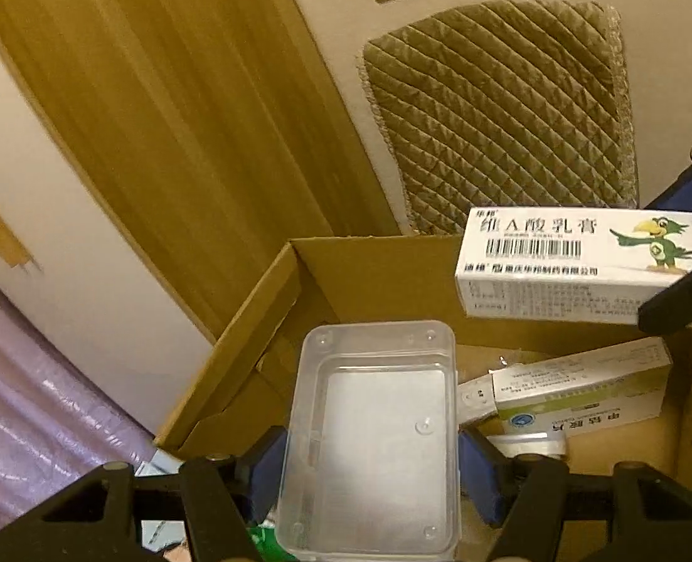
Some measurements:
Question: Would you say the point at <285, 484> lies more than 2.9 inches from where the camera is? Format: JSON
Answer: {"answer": true}

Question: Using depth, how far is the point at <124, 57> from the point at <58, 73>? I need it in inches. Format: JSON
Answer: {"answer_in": 3.4}

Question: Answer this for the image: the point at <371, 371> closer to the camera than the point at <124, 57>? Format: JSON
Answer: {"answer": true}

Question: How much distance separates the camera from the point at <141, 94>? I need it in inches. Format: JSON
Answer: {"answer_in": 18.3}

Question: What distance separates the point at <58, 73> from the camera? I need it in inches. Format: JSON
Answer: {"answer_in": 14.8}

